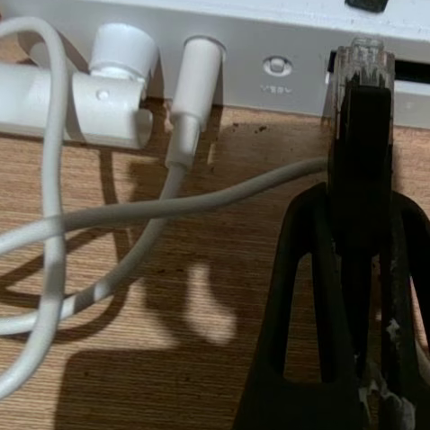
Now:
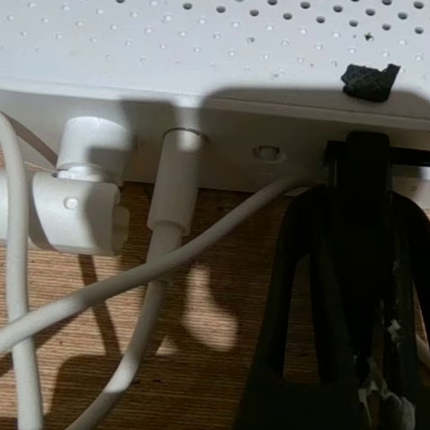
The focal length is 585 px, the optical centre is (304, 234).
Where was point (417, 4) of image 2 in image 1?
out of view
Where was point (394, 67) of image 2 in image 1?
out of view
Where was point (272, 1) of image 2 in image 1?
out of view
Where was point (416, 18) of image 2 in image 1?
out of view
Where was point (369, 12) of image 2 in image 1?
out of view
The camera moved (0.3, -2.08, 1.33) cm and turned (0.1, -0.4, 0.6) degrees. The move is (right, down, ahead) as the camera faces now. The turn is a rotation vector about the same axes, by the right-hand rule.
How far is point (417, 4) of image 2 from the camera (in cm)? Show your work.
Match in image 1: out of view, so can't triangulate
Estimated depth ≈ 10.9 cm
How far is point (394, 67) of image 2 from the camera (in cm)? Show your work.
Match in image 1: out of view, so can't triangulate
Estimated depth ≈ 10.3 cm
